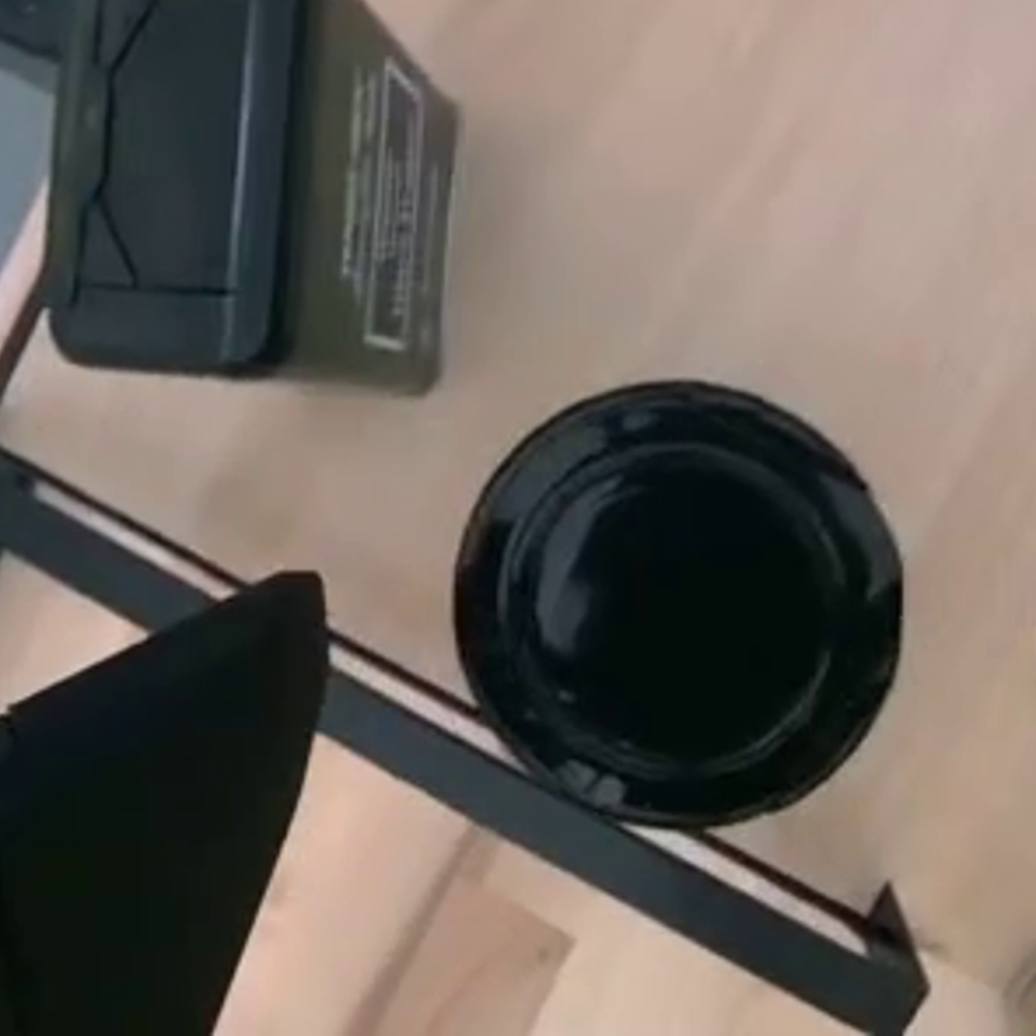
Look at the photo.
> For a 0.87 inches opening, is the black-topped jar near (677, 568) narrow enough?
No
